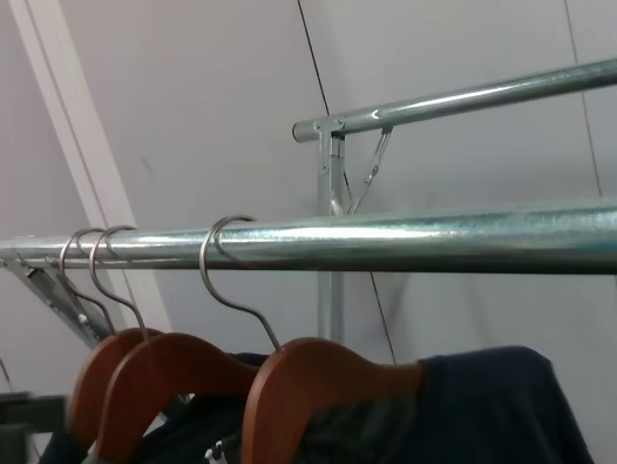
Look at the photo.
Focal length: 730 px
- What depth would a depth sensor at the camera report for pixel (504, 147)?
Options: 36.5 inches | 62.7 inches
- 36.5 inches
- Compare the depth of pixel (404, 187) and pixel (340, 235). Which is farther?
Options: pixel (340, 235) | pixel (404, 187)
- pixel (404, 187)
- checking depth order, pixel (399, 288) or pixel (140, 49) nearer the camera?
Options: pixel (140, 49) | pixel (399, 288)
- pixel (140, 49)
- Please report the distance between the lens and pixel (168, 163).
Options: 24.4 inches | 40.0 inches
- 40.0 inches
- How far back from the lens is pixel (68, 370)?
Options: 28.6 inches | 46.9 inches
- 46.9 inches
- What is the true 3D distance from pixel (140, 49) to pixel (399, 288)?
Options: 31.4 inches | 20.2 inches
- 20.2 inches
